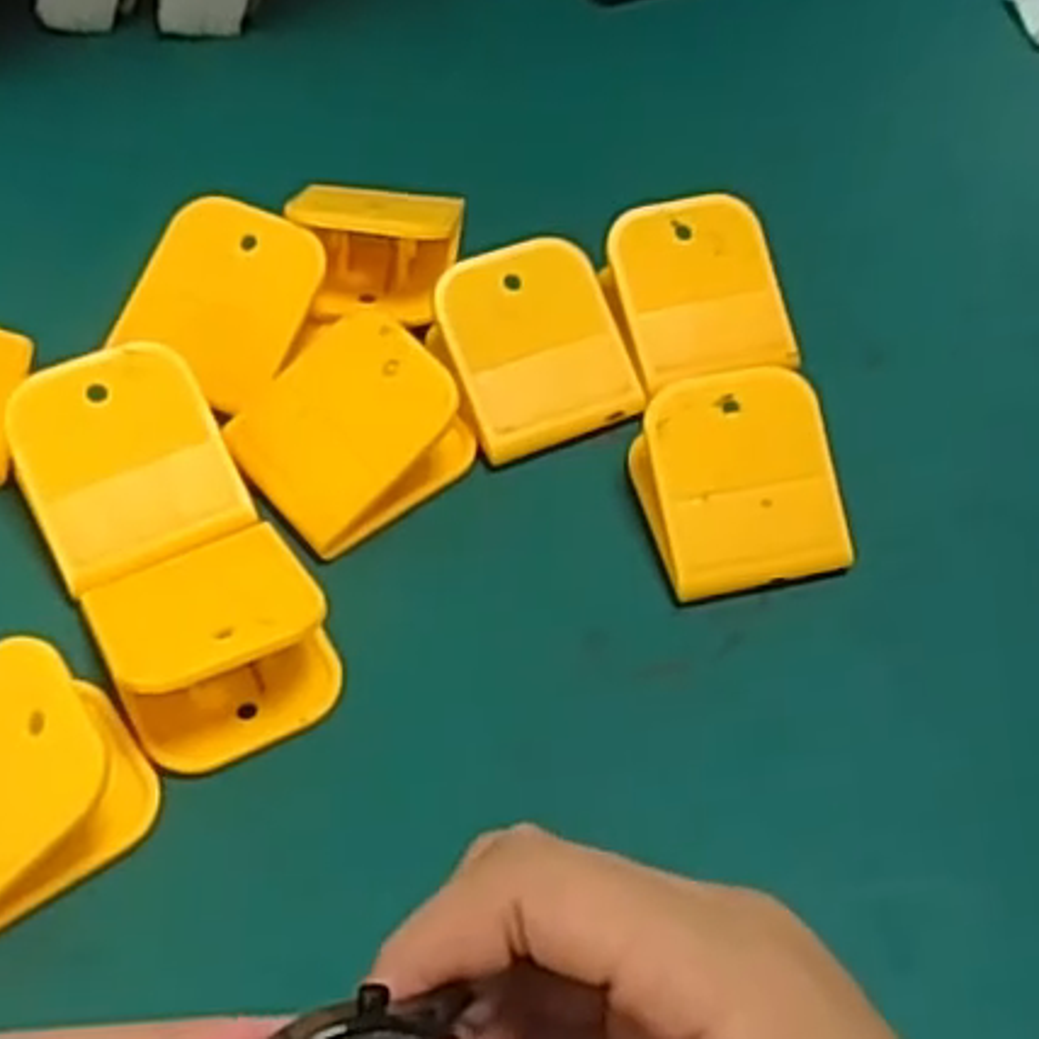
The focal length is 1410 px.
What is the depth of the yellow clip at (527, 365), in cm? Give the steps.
Edges: (495, 249), (571, 441)
Physical size ~ 5.6 cm
Size in pixels = sqrt((571 - 495)**2 + (441 - 249)**2) = 206 px
Distance from the camera = focal length * physical size / size in pixels = 1410 * 5.6 / 206 = 38.3 cm
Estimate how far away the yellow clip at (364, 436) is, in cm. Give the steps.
Edges: (272, 507), (441, 361)
Physical size ~ 5.8 cm
Size in pixels = sqrt((441 - 272)**2 + (507 - 361)**2) = 223 px
Distance from the camera = focal length * physical size / size in pixels = 1410 * 5.8 / 223 = 36.7 cm
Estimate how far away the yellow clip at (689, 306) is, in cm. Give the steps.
Edges: (670, 200), (720, 372)
Physical size ~ 5.1 cm
Size in pixels = sqrt((720 - 670)**2 + (372 - 200)**2) = 179 px
Distance from the camera = focal length * physical size / size in pixels = 1410 * 5.1 / 179 = 40.2 cm
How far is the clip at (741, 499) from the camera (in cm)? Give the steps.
Edges: (707, 374), (756, 589)
Physical size ~ 5.7 cm
Size in pixels = sqrt((756 - 707)**2 + (589 - 374)**2) = 221 px
Distance from the camera = focal length * physical size / size in pixels = 1410 * 5.7 / 221 = 36.4 cm
